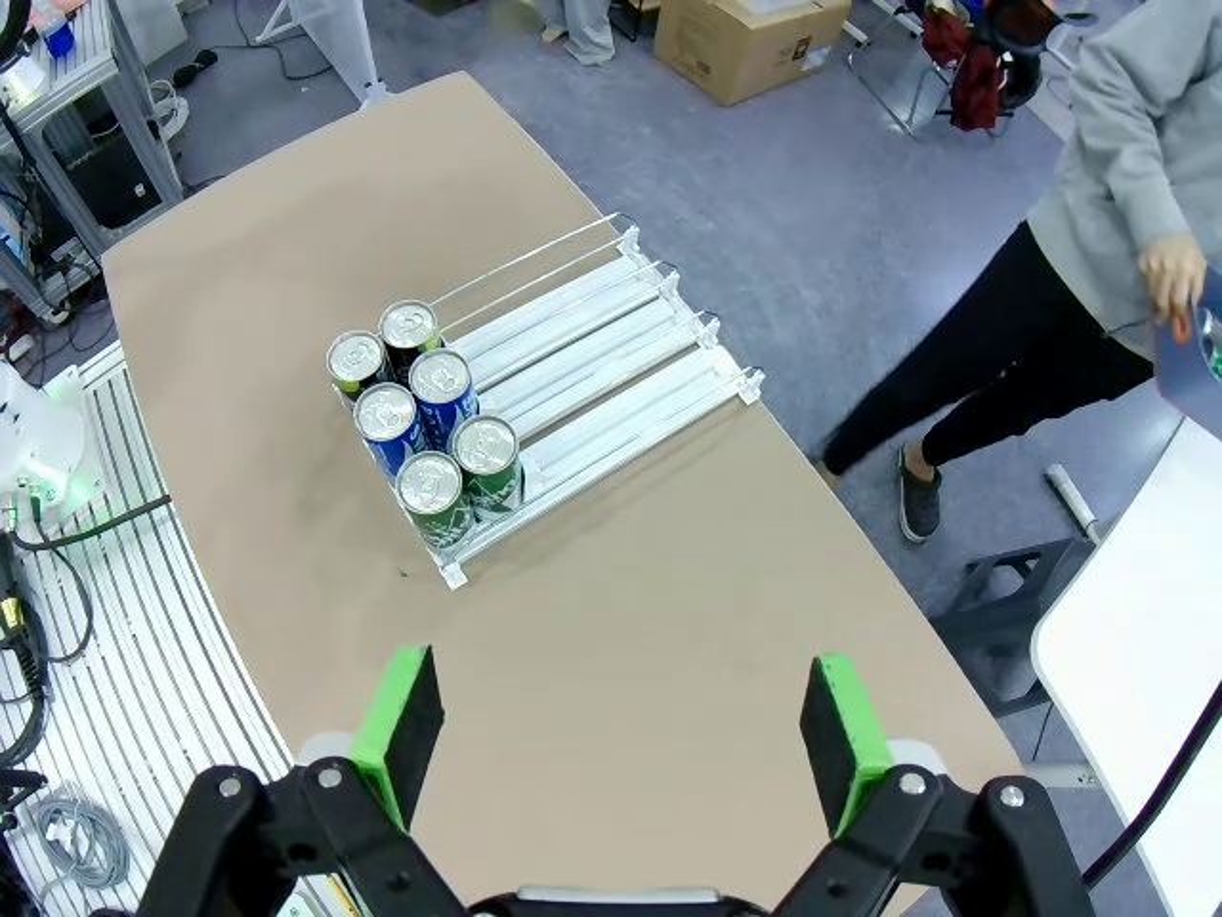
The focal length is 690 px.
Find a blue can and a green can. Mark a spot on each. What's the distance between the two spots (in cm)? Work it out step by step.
Blue can: at (440, 381), depth: about 54.7 cm
Green can: at (434, 501), depth: about 51.3 cm
Difference in the image plane: about 9.7 cm
Depth difference = 54.7 - 51.3 = 3.4 cm
Straight-line distance = sqrt(difference in the image plane^2 + depth difference^2) = sqrt(9.7^2 + 3.4^2) = 10.3 cm
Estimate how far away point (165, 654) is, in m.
0.697
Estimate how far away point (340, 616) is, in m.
0.612
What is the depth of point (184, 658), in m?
0.700
